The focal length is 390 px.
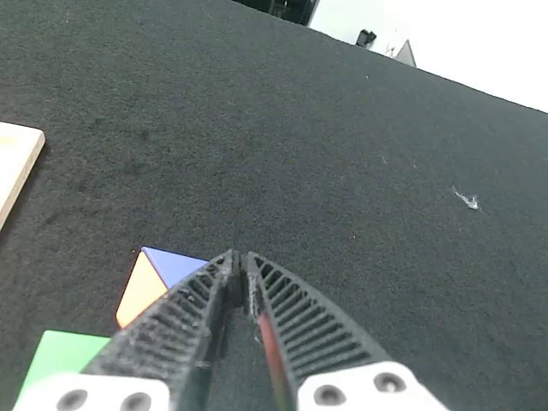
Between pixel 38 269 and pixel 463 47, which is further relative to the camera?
pixel 463 47

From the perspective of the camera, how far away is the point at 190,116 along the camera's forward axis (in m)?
0.258

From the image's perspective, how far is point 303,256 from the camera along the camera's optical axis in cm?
21.7

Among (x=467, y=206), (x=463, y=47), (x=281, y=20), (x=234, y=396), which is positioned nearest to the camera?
(x=234, y=396)

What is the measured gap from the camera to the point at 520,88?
26.51 inches

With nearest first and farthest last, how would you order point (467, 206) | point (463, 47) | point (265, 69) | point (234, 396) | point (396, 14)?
point (234, 396) < point (467, 206) < point (265, 69) < point (463, 47) < point (396, 14)

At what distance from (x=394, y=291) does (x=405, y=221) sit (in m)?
0.053

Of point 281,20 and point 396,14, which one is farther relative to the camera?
point 396,14

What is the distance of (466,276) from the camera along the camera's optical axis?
0.780ft

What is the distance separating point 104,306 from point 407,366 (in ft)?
0.489

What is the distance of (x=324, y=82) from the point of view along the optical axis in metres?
0.320

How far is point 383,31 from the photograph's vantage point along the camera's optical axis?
110.8 cm

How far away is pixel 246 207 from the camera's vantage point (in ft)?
0.743

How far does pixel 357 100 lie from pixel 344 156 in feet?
0.226

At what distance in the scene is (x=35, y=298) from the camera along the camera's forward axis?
0.565 ft

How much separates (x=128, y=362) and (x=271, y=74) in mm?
264

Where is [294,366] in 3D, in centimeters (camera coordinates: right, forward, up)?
(0.5, 8.5, -3.7)

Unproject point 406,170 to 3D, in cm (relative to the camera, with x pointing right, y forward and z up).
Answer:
(9.9, 28.1, 2.1)

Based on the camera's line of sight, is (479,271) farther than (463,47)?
No

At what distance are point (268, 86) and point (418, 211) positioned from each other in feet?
0.468

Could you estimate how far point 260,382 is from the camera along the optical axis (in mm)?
175

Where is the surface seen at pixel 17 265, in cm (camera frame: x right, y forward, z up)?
(-11.5, 17.9, -3.0)

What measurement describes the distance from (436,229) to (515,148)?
0.144 meters
